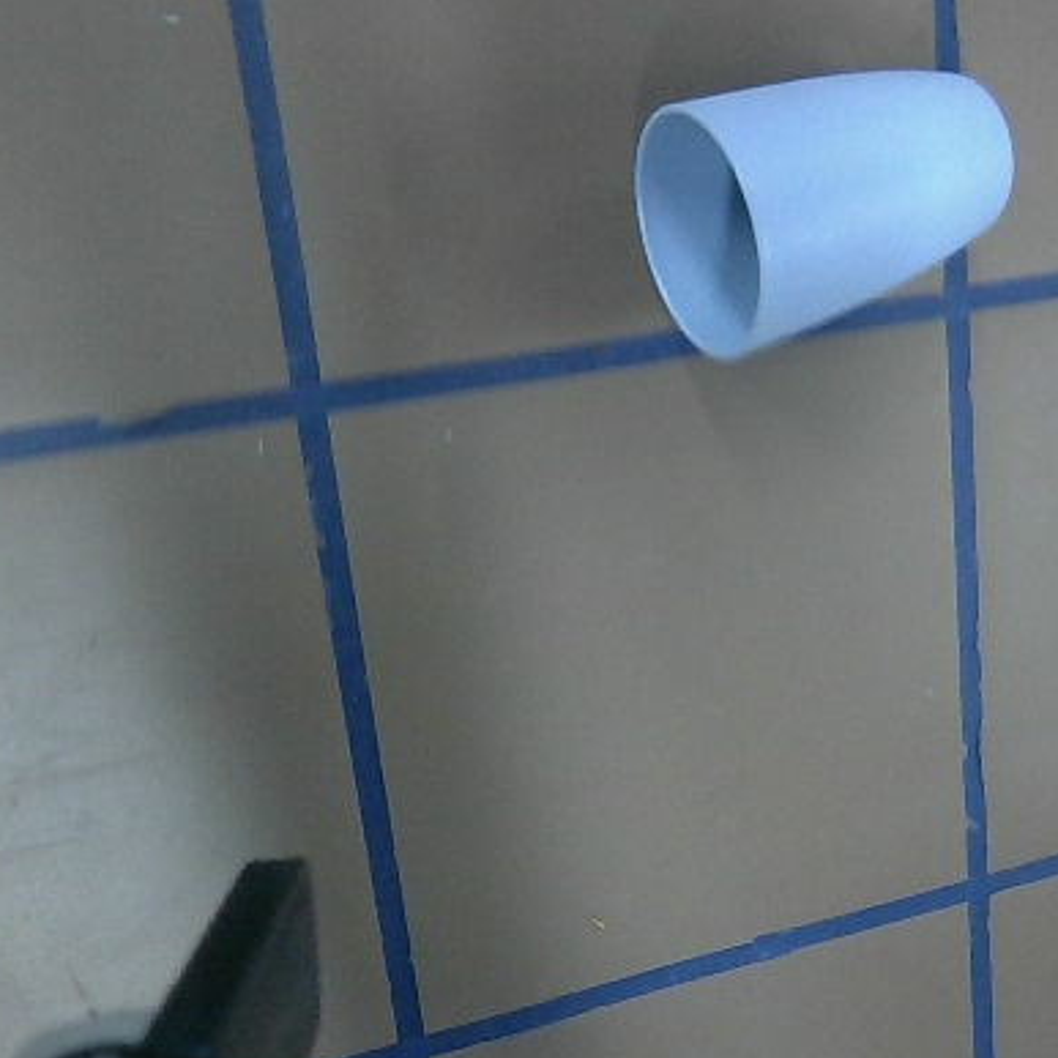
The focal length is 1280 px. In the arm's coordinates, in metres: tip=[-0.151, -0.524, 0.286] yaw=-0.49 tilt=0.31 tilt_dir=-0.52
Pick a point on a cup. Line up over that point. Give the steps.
Cup: pixel (791, 198)
Where the gripper would land: (390, 503)
Gap right in the image ≈ 0.114 m
Gap up in the image ≈ 0.095 m
Image right, in the arm's axes = (cos(yaw), sin(yaw)) = (cos(-0.49), sin(-0.49)) = (0.882, -0.471)
Image up, in the arm's axes = (-sin(yaw), cos(yaw)) = (0.471, 0.882)
Move = gap right × image right + gap up × image up = 0.114 × (0.882, -0.471) + 0.095 × (0.471, 0.882) = (0.145, 0.030) m
Goal = tip + move = (-0.151, -0.524) + (0.145, 0.030) = (-0.006, -0.494) m
Length of the move = √(0.145² + 0.030²) = 0.148 m
Already lined up (within 0.02 m)? 0.148 ≥ 0.02, so no
